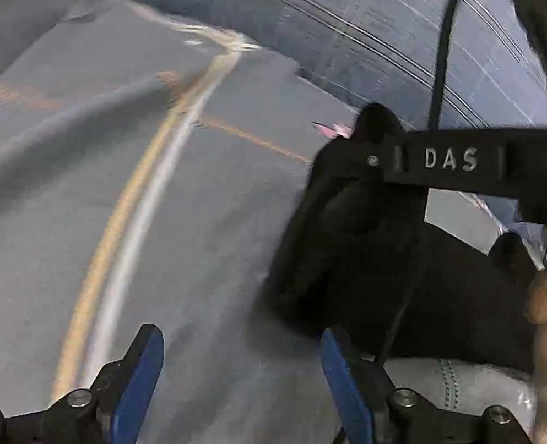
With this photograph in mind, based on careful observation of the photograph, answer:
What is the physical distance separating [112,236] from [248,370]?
87 millimetres

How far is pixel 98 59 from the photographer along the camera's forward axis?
21.0 centimetres

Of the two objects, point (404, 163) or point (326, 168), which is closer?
point (404, 163)

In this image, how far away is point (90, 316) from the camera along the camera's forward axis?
119mm

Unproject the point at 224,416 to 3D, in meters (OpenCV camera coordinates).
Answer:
(-0.019, 0.081, 0.125)

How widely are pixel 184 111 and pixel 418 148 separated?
164mm

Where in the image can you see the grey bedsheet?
[24,214]

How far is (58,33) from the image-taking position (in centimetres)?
20.2

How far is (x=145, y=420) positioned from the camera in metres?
0.108

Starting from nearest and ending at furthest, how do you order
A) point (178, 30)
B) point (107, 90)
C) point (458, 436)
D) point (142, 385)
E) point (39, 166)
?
point (458, 436) → point (142, 385) → point (39, 166) → point (107, 90) → point (178, 30)

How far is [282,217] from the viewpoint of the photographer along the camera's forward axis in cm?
20.4

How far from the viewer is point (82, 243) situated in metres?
0.133

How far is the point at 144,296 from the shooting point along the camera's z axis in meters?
0.136

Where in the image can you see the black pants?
(388, 280)

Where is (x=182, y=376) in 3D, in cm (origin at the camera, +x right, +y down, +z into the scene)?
(-3.7, 6.3, 12.5)

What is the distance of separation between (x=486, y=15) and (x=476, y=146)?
51.1 cm

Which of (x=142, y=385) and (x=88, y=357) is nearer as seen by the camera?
(x=142, y=385)

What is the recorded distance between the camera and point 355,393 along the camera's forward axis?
0.265 feet

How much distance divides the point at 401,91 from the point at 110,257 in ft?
1.475
